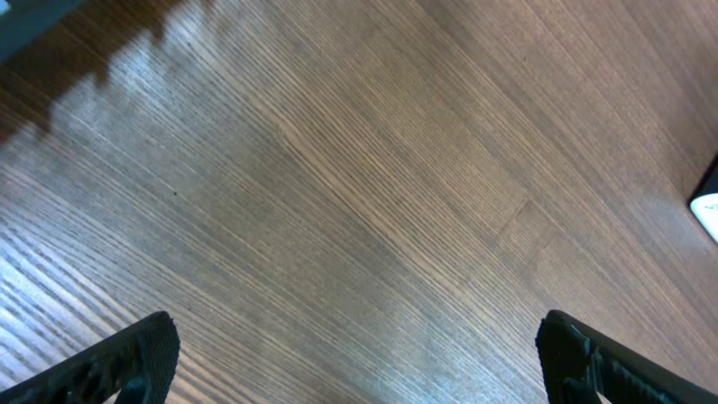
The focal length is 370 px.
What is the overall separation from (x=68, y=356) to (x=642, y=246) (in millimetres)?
414

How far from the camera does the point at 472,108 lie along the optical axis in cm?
25.8

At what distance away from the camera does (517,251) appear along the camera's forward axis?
27.0 cm

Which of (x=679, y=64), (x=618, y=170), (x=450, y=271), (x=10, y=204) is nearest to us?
(x=10, y=204)

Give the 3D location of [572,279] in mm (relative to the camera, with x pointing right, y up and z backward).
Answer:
(168, -61, -287)

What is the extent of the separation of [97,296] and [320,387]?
0.14 m

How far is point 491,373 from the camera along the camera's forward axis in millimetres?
264

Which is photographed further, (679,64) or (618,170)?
(679,64)

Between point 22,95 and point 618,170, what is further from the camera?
point 618,170

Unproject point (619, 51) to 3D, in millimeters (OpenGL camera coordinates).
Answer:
(216, 127, -300)

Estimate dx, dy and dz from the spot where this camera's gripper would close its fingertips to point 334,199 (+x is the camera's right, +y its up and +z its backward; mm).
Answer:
(-15, 36, -132)

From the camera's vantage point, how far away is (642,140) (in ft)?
1.01

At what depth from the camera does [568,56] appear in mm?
284

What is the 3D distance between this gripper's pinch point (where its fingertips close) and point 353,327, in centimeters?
14.4

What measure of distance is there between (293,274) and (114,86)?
0.461ft

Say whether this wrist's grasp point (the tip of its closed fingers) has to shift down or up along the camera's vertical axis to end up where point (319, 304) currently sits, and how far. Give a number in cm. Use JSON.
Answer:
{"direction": "down", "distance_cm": 2.9}

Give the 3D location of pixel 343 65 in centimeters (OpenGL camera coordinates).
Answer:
(-1.1, 8.6, -22.9)

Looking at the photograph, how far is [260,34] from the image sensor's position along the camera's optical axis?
8.40 inches

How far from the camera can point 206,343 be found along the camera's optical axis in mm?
205

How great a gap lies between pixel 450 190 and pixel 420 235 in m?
0.04

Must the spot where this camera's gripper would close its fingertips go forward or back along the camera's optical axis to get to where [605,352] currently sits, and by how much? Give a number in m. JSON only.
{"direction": "back", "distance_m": 0.024}

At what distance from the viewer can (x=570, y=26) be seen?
28.4 centimetres

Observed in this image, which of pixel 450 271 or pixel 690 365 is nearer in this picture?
pixel 450 271

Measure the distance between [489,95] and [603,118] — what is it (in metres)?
0.11

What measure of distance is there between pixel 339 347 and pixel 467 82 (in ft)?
0.65

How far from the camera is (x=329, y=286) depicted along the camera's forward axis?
22.6cm

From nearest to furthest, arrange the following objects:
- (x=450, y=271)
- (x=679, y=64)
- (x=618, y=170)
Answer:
(x=450, y=271) → (x=618, y=170) → (x=679, y=64)
